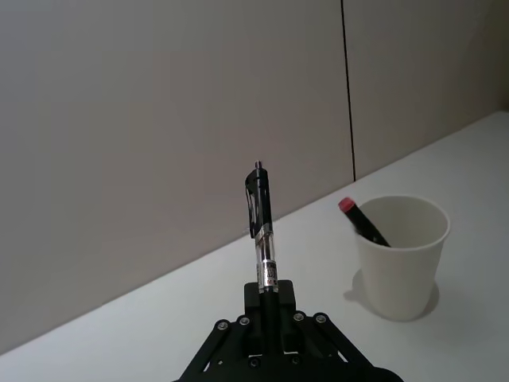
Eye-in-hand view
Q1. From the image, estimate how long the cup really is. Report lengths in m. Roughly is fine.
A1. I'd put the cup at 0.13 metres.

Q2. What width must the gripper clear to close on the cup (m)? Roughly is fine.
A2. 0.07 metres

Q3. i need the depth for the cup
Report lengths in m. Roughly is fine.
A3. 0.28 metres from the camera.

